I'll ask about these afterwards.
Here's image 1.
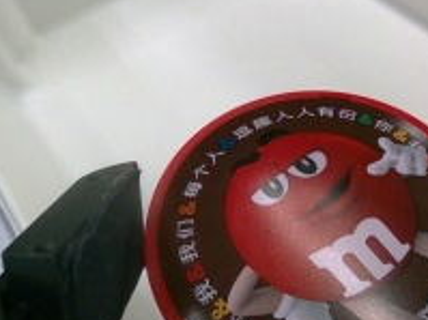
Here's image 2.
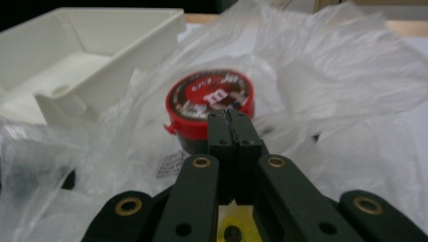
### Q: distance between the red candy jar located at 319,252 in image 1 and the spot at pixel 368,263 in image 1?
0.7cm.

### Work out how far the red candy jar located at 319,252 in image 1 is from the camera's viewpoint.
6.7cm.

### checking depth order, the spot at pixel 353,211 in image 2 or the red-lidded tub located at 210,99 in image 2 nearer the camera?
The spot at pixel 353,211 in image 2.

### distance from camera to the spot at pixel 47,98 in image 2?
18.6cm.

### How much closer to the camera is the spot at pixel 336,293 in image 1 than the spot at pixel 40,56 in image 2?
33.3cm.

